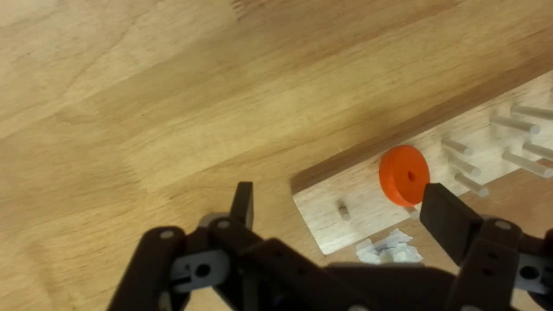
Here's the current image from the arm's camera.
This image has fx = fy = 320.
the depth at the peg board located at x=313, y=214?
approx. 225 mm

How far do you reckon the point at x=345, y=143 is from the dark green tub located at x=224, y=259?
not in view

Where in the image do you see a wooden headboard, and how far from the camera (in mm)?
no wooden headboard visible

